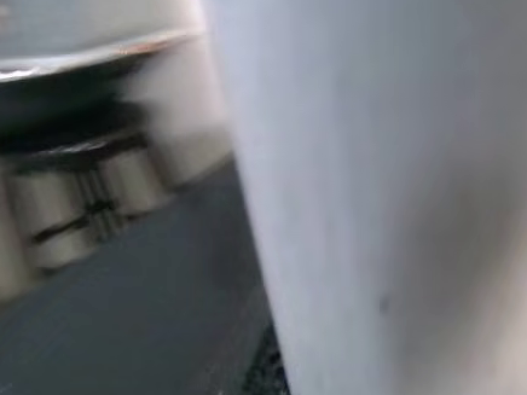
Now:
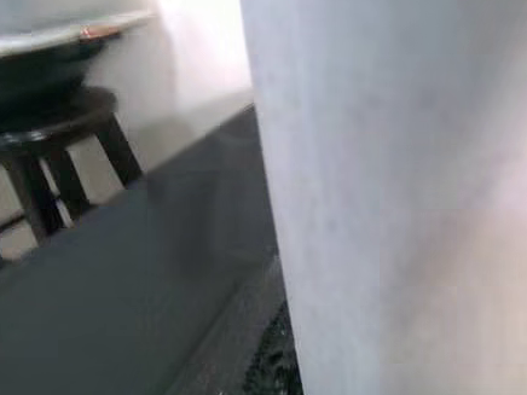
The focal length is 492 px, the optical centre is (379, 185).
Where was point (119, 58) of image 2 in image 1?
[155, 75]
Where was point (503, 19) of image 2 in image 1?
out of view
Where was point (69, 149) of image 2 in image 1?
[112, 161]
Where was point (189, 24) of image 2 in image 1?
hidden
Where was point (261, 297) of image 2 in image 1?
on the gripper
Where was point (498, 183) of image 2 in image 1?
out of view
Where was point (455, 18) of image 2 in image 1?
out of view
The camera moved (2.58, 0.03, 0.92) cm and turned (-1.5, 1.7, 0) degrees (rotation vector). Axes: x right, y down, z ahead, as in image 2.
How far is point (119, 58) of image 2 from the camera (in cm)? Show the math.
Match in image 1: (155, 75)
Lens distortion: small
Without the rotation = (155, 75) rotated by (1.5, -1.7, 0) degrees = (136, 60)
Parallax in x = 136 - 119 = 17 px
Pixels from centre = 136 - 379 = -243 px
Depth = (focal length · move right - pixels from centre · move ahead) / parallax = (492 · 2.58 - (-243) · 0.92) / 17 = (1269.36 - (-223.56)) / 17 = 1492.92 / 17 = 87.8 cm
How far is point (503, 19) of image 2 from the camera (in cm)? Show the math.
Match in image 1: out of view, so can't triangulate
Estimated depth ≈ 4.6 cm
